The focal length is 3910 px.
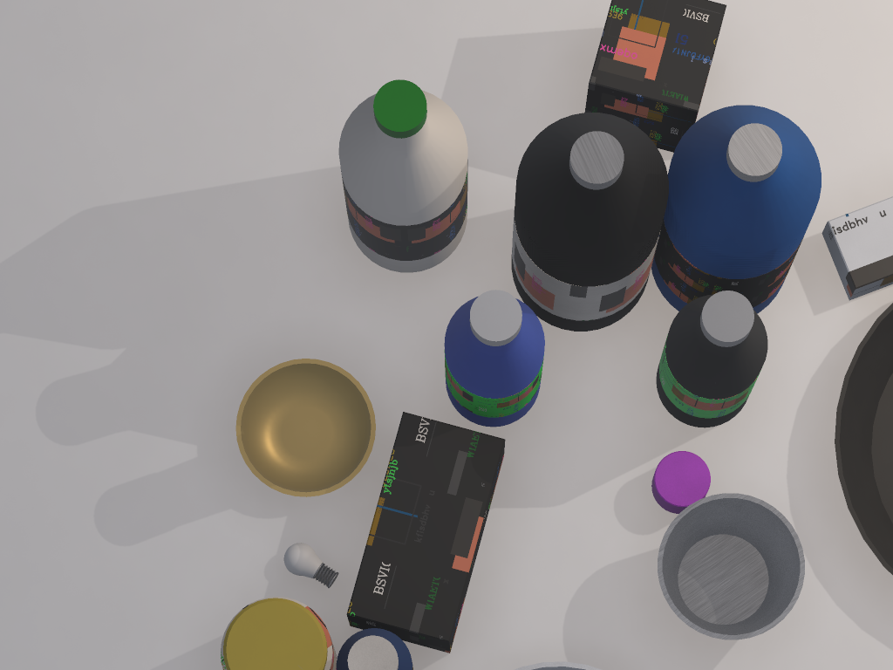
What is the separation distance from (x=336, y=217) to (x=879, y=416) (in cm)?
36.6

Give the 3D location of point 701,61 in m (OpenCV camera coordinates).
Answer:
(0.155, -0.166, 2.371)

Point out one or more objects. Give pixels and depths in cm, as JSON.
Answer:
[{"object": "bottle", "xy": [736, 206], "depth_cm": 220.9}, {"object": "bowl", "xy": [305, 427], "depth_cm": 245.6}]

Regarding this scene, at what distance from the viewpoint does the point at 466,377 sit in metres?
2.32

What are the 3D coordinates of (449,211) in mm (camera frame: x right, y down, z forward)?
(2, -74, 2344)

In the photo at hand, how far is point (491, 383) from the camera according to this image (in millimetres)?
2314

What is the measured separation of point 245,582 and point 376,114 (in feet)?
1.27

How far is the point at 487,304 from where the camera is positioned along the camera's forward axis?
2.24 m

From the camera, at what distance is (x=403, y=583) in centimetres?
236.8

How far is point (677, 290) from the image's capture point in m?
2.42

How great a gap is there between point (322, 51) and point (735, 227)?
0.39m

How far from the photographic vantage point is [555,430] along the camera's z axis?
245.9 cm

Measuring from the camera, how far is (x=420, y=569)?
2.37 m

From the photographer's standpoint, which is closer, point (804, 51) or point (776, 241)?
point (776, 241)

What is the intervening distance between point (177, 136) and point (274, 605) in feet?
1.11

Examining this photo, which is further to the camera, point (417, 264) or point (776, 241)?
point (417, 264)

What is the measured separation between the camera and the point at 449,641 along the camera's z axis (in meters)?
2.36

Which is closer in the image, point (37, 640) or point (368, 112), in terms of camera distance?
point (368, 112)
